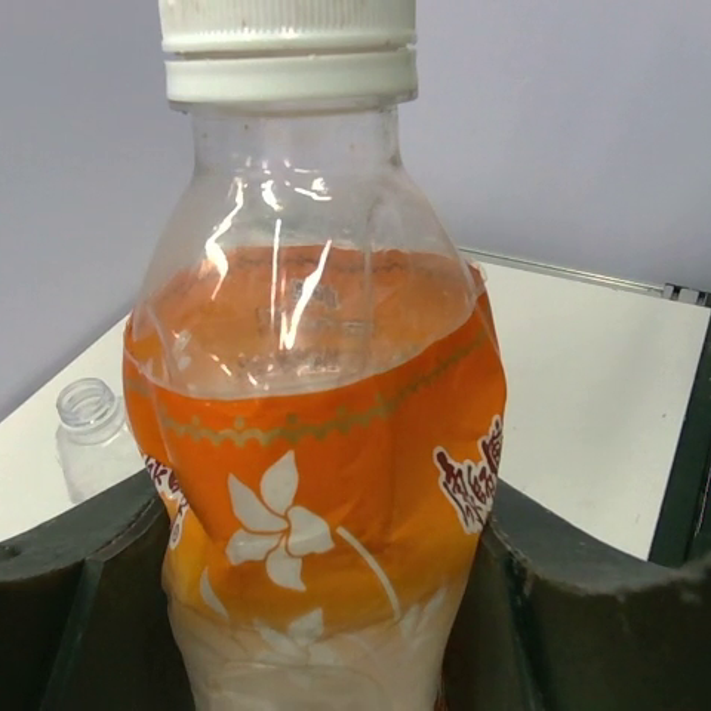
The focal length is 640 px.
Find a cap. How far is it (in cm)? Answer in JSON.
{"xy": [262, 51], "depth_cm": 6.3}
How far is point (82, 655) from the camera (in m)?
0.067
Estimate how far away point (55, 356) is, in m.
0.816
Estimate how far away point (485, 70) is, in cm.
79.4
